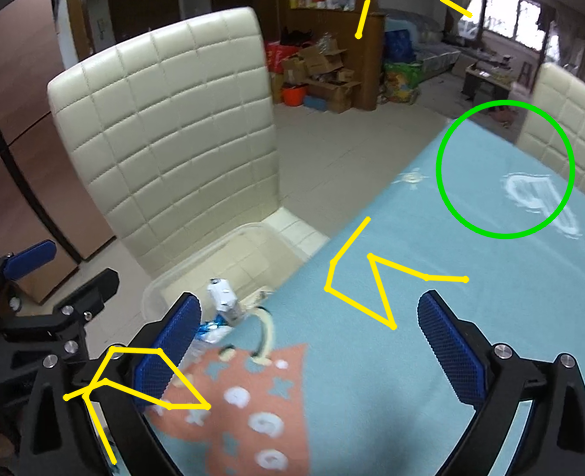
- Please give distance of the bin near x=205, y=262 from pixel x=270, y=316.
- Pixel x=270, y=316 lies at a distance from the bin near x=205, y=262 of about 29.0 cm.
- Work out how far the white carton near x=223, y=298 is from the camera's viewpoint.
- The distance between the camera and the white carton near x=223, y=298 comes out to 43.5 cm.
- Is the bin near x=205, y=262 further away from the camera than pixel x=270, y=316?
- Yes
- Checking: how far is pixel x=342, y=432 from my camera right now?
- The range from the camera to pixel x=342, y=432 is 14.9 cm.
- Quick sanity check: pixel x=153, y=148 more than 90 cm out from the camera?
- No
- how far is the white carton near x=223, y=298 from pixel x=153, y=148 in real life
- The direct distance between pixel x=153, y=148 and the white carton near x=223, y=298 works out to 28.0 cm.
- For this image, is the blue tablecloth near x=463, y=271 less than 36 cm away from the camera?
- Yes
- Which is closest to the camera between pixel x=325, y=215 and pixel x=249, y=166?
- Of pixel x=325, y=215 and pixel x=249, y=166, nearest the camera position is pixel x=249, y=166.
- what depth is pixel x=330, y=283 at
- Pixel x=330, y=283 appears at a camera distance of 22.8 cm.
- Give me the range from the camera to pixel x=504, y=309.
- Looking through the camera, pixel x=504, y=309 is about 18.9 cm away.
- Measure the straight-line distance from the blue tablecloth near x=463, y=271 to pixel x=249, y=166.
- The actual distance between the blue tablecloth near x=463, y=271 and pixel x=249, y=166 is close to 45.9 cm.
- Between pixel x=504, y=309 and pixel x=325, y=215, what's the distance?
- The distance separating pixel x=504, y=309 and pixel x=325, y=215 is roughly 114.2 cm.
